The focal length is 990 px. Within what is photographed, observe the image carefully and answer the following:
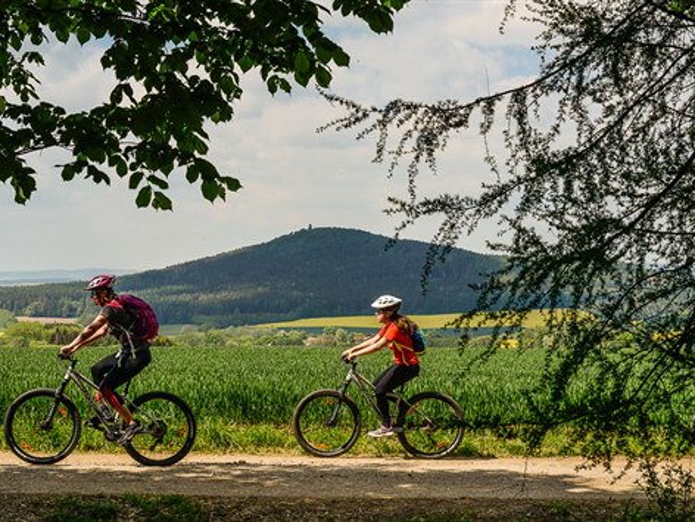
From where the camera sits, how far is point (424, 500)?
971cm

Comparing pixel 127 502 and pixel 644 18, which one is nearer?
pixel 644 18

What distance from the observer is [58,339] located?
6592 centimetres

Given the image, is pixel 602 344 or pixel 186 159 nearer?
pixel 602 344

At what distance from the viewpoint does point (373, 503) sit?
955 centimetres

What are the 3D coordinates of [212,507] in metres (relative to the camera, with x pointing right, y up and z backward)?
(-1.24, -2.28, -9.14)

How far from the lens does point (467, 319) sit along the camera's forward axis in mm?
5916

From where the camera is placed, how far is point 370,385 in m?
12.4

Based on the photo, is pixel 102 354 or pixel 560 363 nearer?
pixel 560 363

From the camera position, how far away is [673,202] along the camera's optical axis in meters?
6.11

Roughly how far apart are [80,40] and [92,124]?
1.66 metres

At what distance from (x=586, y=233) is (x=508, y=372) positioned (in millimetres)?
22737

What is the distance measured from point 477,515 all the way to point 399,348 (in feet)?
10.8

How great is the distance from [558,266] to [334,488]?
5345 mm

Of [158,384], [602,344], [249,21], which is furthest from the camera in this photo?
[158,384]

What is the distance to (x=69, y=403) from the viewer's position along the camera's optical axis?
1197 centimetres

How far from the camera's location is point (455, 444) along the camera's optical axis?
12925mm

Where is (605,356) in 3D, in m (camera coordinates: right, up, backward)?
(1.56, -0.57, -5.98)

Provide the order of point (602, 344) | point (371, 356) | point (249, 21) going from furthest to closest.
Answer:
1. point (371, 356)
2. point (249, 21)
3. point (602, 344)

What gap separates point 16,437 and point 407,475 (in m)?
4.84

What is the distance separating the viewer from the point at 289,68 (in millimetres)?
9153

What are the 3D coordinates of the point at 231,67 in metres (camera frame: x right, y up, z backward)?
(-1.18, 1.97, -10.09)

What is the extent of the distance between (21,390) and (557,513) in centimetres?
1243
